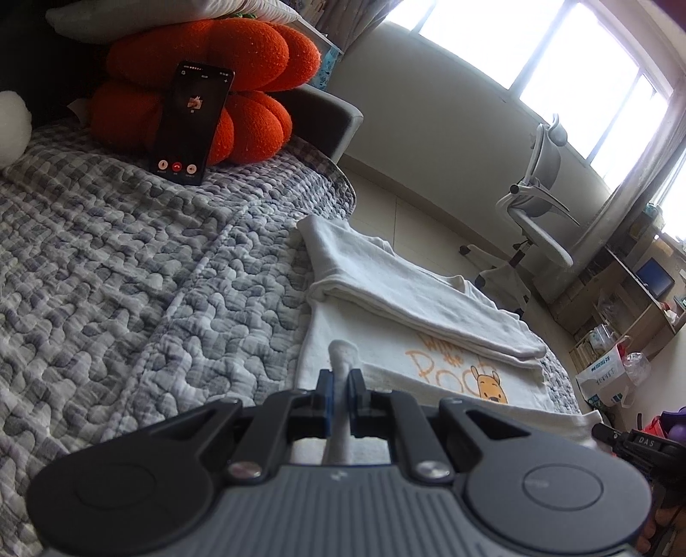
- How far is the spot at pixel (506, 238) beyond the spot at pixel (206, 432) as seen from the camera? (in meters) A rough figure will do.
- 2.07 metres
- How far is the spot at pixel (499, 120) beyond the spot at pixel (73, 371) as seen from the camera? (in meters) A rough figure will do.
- 1.55 metres
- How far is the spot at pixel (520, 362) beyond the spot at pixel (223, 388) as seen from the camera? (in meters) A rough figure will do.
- 0.17 metres
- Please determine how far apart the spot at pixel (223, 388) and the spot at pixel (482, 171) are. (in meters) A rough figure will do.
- 2.25 metres
